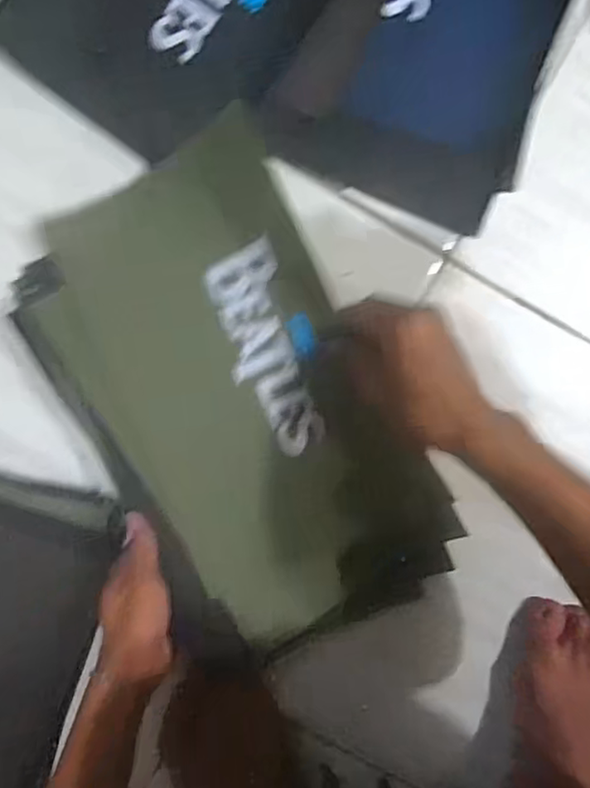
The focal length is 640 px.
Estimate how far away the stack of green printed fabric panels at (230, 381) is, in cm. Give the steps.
Opposite edges: (113, 193), (343, 626)
Actual size ≈ 37.9 cm
Apparent size = √((343 − 113)² + (626 − 193)²) = 490 px
Depth = focal length × actual size ÷ apparent size = 640 × 37.9 ÷ 490 = 49.5 cm
